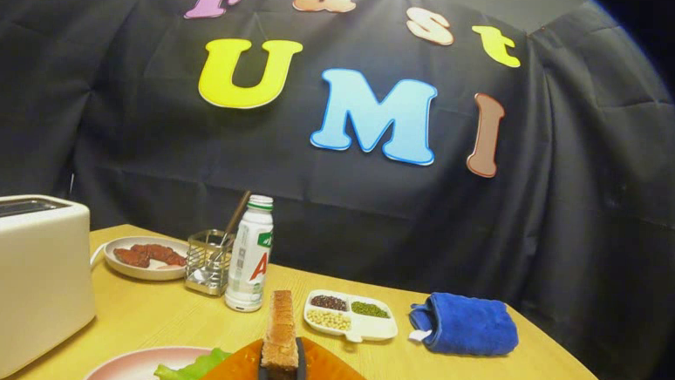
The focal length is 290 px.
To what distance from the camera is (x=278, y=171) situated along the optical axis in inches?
30.68

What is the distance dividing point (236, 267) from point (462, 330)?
38.4cm

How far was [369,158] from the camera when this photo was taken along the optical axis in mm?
787

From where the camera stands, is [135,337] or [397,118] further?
[397,118]

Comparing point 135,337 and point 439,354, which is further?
point 439,354

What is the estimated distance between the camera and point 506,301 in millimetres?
793

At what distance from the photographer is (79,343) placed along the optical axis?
0.179 m

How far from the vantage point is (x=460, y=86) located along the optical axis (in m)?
0.823

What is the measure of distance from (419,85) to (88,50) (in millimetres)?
1191

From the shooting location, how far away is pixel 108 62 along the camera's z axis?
0.767 meters

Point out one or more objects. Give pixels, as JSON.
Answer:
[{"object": "toaster", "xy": [3, 282]}, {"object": "bread slice", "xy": [280, 330]}, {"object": "greens", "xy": [181, 378]}]

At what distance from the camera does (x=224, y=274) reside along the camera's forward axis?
0.448 meters

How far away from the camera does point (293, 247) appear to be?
76.0 cm

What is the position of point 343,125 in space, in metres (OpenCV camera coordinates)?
(0.021, -0.212, 0.797)

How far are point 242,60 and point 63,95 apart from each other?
0.679 meters

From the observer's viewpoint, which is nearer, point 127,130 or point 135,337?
point 135,337

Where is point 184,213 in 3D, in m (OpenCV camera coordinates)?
(-0.453, 0.070, 0.763)

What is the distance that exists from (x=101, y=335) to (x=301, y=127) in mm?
731
